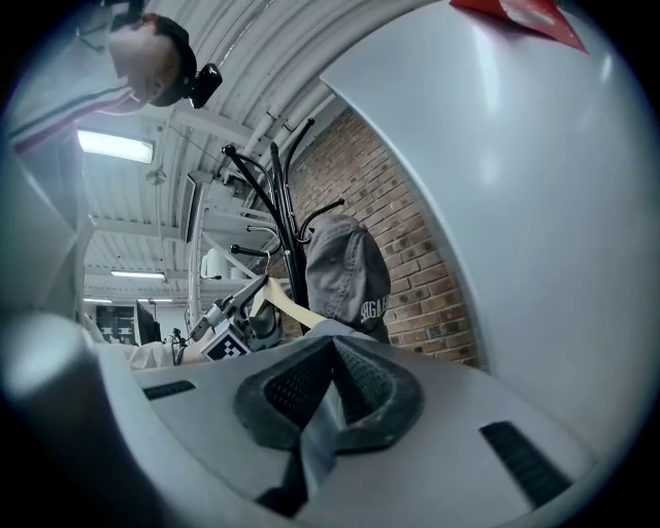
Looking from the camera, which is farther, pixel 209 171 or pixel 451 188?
pixel 209 171

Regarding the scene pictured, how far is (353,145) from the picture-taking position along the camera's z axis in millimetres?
883

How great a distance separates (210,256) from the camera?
86.1 cm

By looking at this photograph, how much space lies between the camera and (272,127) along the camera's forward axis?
1120mm

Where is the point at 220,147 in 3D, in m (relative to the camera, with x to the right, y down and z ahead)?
(-1.157, -1.184, 1.207)

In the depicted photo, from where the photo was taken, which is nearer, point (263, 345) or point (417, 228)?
point (263, 345)

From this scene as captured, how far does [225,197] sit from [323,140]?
1.176 meters

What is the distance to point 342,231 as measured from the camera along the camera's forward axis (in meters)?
0.217

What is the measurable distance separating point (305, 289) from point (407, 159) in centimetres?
30.3

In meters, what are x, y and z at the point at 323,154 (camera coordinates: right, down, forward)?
(-0.060, -0.826, 1.062)

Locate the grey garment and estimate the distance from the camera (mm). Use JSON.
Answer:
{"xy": [345, 273], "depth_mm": 220}

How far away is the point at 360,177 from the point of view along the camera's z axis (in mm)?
843

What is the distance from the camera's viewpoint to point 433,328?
571 millimetres

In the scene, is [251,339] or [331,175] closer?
[251,339]

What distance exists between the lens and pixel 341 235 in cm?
21.6

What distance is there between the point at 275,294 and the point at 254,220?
3.017 feet

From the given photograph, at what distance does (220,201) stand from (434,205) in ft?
6.475

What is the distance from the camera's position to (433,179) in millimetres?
122
